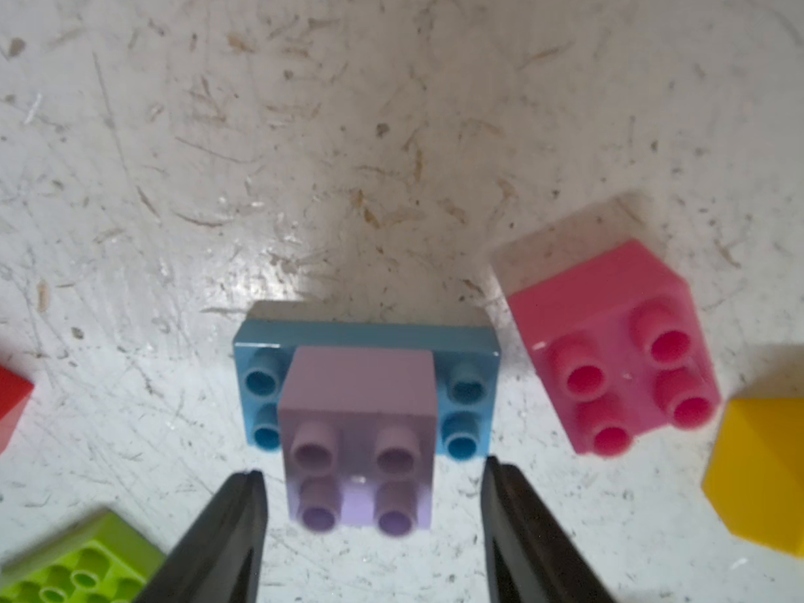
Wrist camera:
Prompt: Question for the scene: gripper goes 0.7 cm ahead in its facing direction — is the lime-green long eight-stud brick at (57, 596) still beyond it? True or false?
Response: True.

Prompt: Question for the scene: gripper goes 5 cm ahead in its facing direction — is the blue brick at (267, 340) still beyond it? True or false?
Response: False.

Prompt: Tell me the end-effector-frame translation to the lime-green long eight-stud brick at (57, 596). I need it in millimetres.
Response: The gripper should go 100 mm left, 70 mm down and 17 mm forward.

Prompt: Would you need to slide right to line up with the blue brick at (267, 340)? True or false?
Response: False.

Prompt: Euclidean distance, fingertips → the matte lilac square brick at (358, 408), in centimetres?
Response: approx 2.3 cm

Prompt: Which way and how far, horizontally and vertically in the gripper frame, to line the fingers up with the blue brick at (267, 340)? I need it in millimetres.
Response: The alignment correction needed for the blue brick at (267, 340) in the tool frame is 24 mm left and 23 mm up.

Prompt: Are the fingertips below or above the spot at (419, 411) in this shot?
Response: In the shot, the fingertips are below the spot at (419, 411).

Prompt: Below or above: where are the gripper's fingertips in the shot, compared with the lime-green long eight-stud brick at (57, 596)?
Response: The gripper's fingertips appear above the lime-green long eight-stud brick at (57, 596) in the shot.

